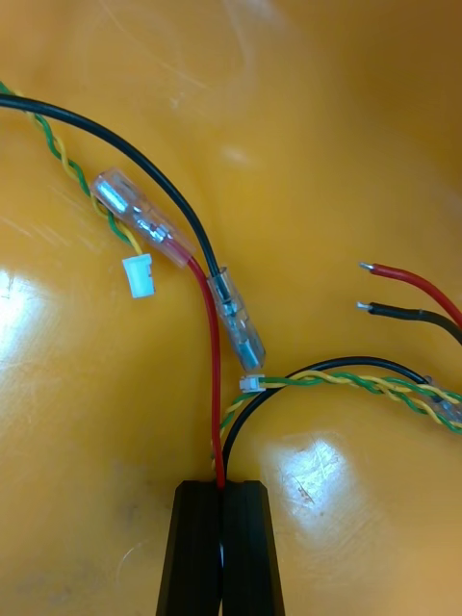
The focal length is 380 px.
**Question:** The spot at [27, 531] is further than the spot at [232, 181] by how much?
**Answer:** Close to 2.2 cm.

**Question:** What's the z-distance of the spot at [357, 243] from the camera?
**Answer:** It's roughly 8.3 cm from the lens.

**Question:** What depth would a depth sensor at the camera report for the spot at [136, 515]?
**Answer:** Its depth is about 10.1 cm.

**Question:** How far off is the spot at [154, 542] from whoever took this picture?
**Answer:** Approximately 10.4 cm.

